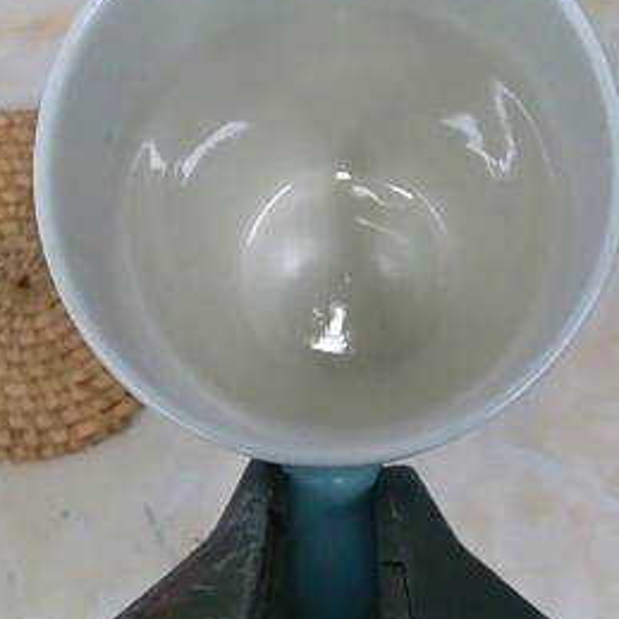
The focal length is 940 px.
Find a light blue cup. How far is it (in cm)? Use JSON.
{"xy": [326, 161], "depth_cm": 15.7}
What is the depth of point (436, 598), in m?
0.09
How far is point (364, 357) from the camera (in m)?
0.15
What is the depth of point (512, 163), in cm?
14.6
